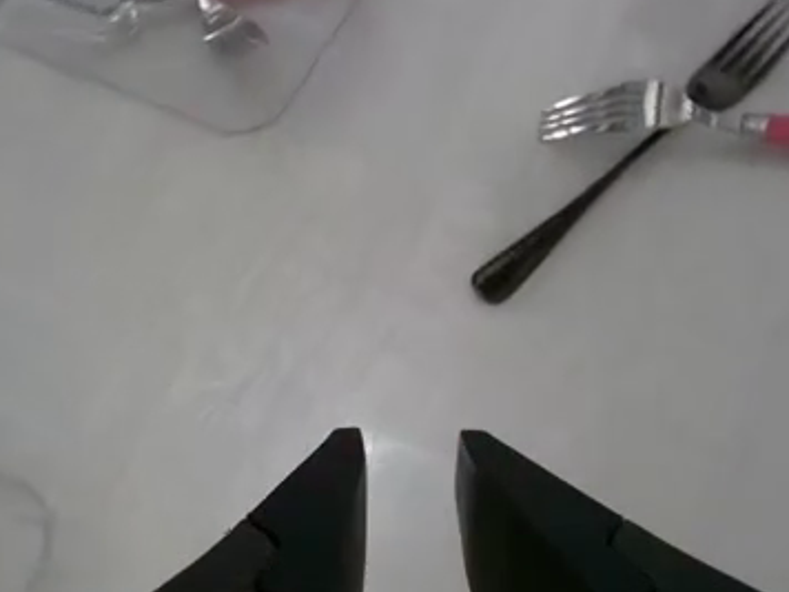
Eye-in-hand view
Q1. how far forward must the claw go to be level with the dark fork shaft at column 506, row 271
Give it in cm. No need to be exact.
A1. 25

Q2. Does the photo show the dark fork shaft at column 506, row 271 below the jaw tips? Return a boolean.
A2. False

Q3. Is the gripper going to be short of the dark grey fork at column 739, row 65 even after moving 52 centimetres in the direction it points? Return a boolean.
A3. False

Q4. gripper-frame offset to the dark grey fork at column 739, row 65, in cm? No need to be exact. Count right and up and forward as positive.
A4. (18, 6, 27)

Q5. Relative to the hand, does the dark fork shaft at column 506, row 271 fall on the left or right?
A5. right

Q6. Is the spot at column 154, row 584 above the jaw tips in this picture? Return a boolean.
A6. False

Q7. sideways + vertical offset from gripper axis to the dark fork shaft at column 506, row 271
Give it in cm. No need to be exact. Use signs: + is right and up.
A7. (7, -3)

